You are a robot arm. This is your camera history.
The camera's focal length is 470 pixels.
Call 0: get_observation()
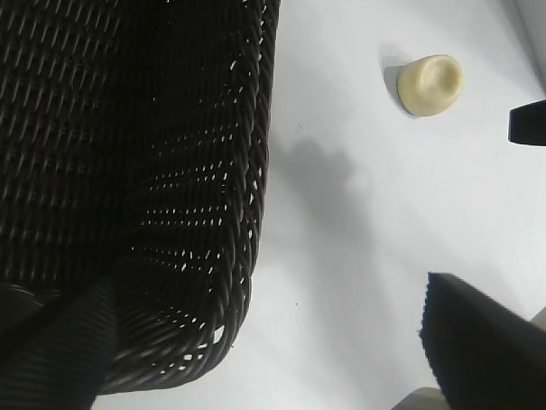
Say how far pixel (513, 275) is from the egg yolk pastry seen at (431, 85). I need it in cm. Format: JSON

{"estimate_cm": 22}

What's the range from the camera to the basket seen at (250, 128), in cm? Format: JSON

{"estimate_cm": 24}

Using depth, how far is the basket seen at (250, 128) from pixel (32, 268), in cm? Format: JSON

{"estimate_cm": 14}

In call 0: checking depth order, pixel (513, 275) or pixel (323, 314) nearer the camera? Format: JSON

{"estimate": "pixel (323, 314)"}

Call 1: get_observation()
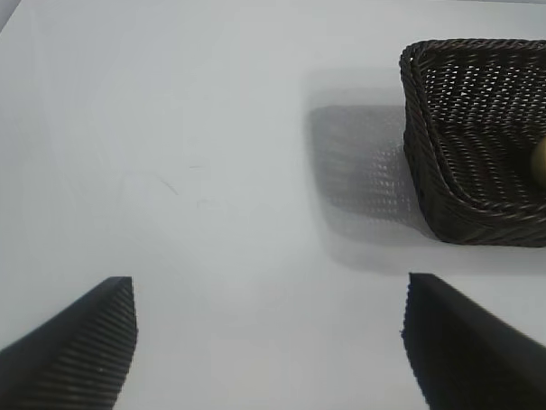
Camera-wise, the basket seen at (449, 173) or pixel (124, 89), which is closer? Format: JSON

{"estimate": "basket seen at (449, 173)"}

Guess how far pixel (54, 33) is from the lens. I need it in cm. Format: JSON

{"estimate_cm": 56}

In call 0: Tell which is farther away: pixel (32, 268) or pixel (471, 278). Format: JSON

{"estimate": "pixel (471, 278)"}

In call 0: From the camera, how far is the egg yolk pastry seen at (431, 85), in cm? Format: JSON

{"estimate_cm": 41}

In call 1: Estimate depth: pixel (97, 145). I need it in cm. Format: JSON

{"estimate_cm": 46}

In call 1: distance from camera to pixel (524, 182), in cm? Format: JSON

{"estimate_cm": 45}

